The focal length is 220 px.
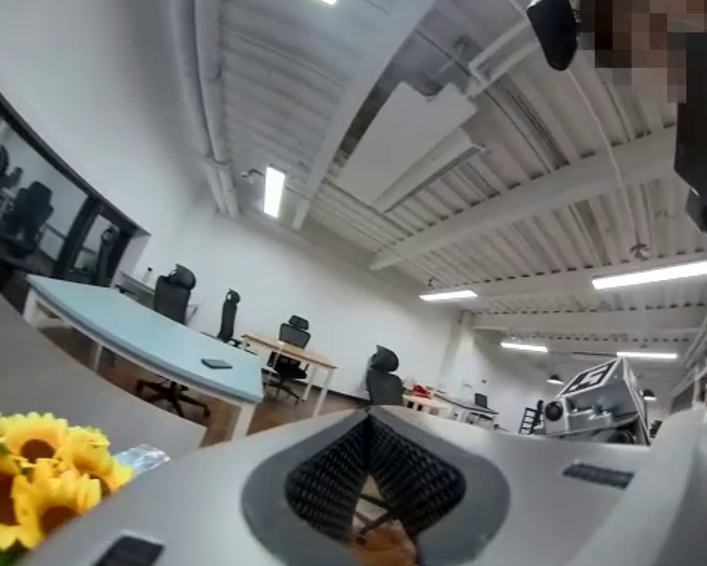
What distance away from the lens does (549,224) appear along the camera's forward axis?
1.925 metres

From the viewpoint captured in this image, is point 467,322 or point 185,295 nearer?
point 185,295

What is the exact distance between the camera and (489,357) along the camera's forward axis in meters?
4.786

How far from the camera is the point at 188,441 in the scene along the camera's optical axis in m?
0.347

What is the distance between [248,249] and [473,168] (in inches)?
141.57

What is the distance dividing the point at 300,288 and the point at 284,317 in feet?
2.017

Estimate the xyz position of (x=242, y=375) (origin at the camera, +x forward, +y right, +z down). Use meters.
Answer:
(0.948, -0.531, 0.434)

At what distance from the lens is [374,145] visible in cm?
172.2

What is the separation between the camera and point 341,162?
2487mm

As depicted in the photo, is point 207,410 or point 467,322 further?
point 467,322

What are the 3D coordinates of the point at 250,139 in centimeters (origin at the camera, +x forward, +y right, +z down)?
(255.9, -138.5, -192.7)

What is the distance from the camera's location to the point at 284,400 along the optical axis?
107.67 inches

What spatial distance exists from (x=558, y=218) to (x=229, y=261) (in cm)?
469.9

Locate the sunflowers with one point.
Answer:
(21, 482)

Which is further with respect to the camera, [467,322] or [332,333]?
[467,322]

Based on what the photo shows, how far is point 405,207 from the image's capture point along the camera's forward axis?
282.2 centimetres

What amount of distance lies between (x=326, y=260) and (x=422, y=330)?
8.930ft

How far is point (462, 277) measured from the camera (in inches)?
156.82
